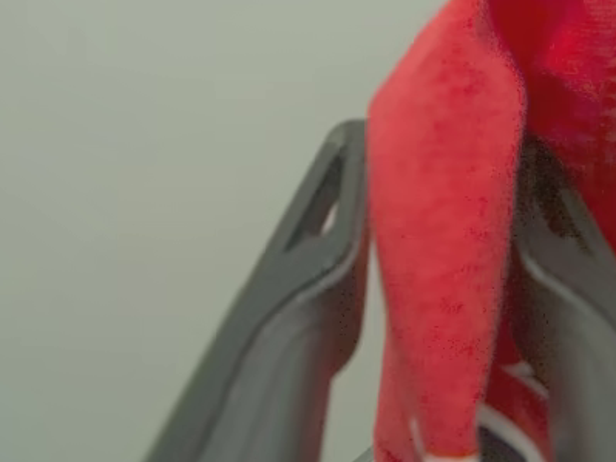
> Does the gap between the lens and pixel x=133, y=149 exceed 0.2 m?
yep
